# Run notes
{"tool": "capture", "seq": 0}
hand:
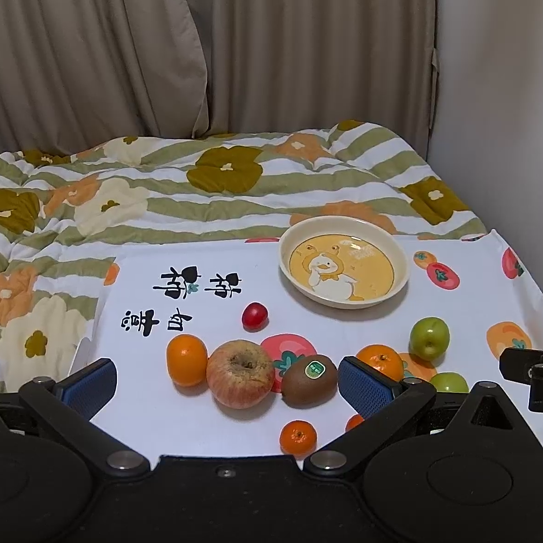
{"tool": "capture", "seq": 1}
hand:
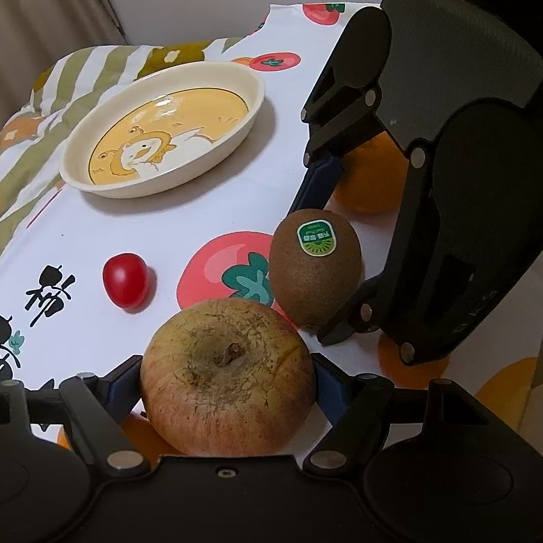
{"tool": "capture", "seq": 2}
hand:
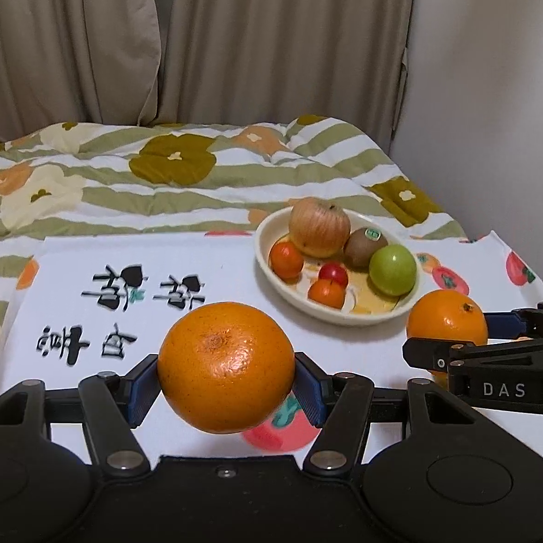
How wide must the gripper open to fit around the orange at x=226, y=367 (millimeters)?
54 millimeters
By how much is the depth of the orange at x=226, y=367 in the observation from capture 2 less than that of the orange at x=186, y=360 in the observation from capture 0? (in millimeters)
236 millimeters
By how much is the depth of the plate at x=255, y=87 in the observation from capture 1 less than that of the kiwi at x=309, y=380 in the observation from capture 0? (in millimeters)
76 millimeters
